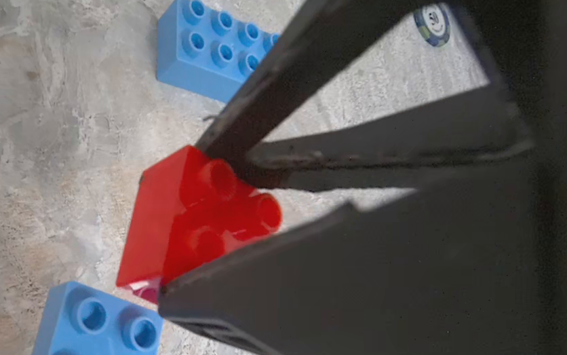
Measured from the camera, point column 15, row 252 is 14.2 centimetres away.
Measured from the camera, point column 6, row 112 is 15.3 centimetres away.
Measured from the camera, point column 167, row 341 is 17.8 centimetres away.
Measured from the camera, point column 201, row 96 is 22.4 centimetres away.
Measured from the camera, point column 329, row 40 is 8.3 centimetres away.
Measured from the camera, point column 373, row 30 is 8.2 centimetres away.
